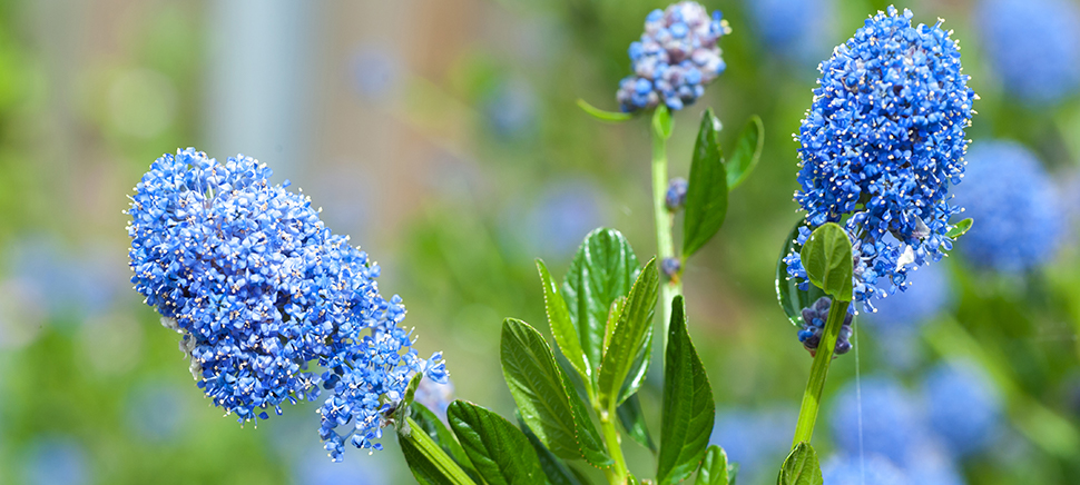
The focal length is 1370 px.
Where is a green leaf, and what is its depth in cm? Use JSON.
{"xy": [628, 338], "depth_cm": 20.8}
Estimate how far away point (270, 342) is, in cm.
19.3
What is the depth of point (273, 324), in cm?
19.2
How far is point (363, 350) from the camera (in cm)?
20.2
